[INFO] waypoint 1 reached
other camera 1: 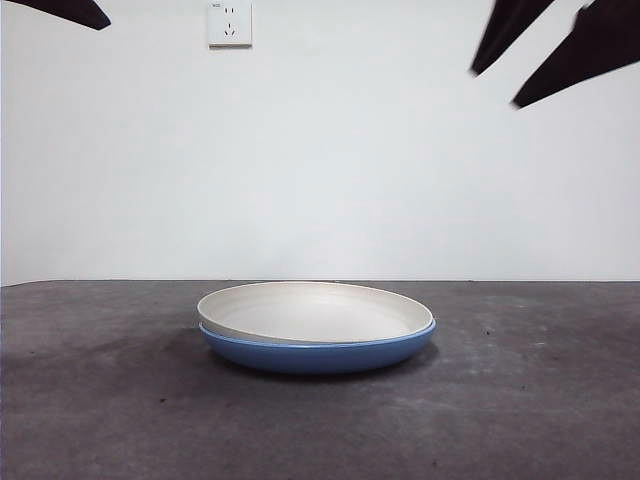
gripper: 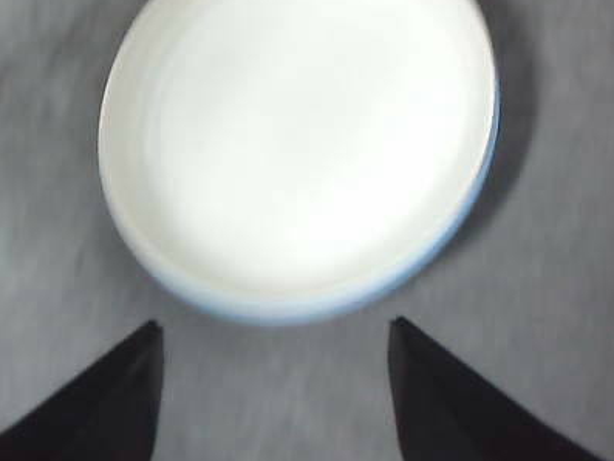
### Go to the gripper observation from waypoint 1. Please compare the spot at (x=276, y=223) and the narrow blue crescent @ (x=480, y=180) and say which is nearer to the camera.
The narrow blue crescent @ (x=480, y=180)

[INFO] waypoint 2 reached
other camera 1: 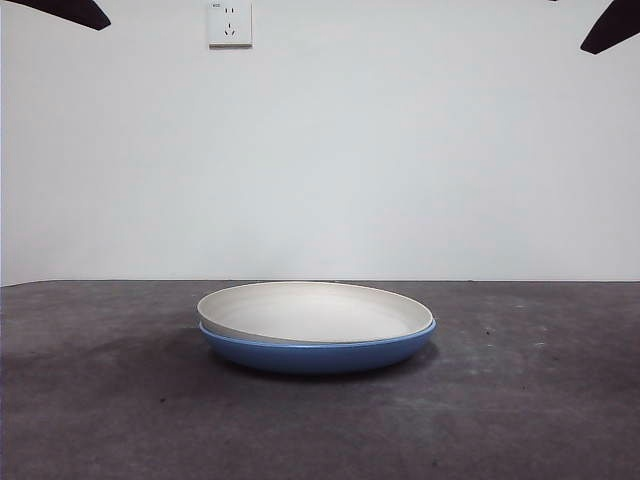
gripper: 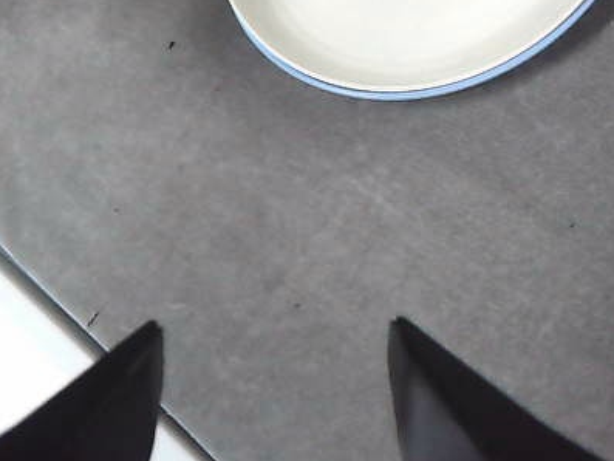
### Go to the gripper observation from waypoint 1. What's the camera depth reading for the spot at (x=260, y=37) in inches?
14.7 inches

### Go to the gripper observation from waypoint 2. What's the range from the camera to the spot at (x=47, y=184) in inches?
15.6 inches

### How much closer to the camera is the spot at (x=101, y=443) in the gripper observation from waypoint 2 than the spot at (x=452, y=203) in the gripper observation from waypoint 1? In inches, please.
8.1 inches

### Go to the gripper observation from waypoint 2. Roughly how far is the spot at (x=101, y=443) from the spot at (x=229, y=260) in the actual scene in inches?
10.4 inches

